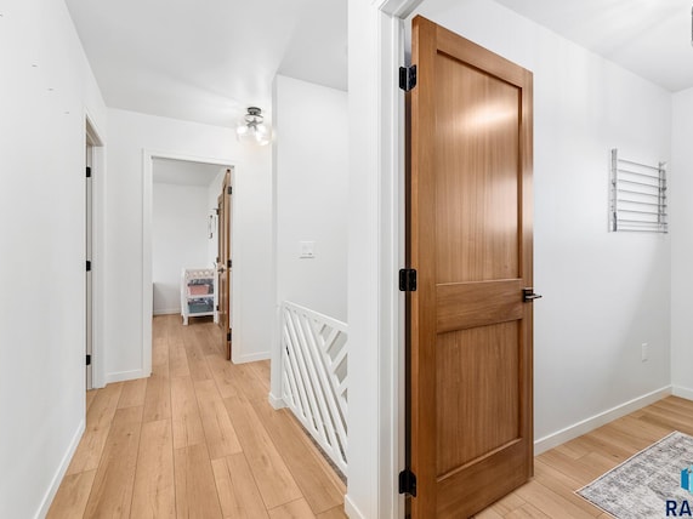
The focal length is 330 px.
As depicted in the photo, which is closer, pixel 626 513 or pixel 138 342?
pixel 626 513

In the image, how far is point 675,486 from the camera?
1.75 m

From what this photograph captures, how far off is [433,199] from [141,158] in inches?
118

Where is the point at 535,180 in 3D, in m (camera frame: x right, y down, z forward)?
(1.09, -0.46, 1.98)

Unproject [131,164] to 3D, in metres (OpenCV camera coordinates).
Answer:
(-2.03, -0.90, 3.05)

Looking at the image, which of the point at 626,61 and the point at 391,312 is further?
the point at 626,61

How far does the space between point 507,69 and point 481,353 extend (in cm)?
135

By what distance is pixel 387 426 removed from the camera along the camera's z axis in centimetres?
131

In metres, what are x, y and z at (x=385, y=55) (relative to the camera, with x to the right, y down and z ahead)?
(0.15, -0.79, 1.30)

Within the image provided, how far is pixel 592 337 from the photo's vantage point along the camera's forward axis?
229 centimetres

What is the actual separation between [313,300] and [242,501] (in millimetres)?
1407

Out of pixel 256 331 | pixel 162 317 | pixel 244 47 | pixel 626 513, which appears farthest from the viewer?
pixel 162 317

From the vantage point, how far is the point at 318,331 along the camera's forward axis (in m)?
2.08

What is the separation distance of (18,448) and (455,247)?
6.12 feet

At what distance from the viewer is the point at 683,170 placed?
2837 millimetres

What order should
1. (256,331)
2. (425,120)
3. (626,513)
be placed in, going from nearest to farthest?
(425,120) < (626,513) < (256,331)

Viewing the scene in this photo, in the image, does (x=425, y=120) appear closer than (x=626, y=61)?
Yes

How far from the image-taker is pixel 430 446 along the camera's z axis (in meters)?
1.33

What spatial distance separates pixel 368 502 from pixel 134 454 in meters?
1.45

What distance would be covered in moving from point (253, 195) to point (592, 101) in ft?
9.74

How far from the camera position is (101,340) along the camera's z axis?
2.82m

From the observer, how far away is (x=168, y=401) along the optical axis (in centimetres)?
258

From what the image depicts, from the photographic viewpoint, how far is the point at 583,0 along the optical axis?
1.80 meters
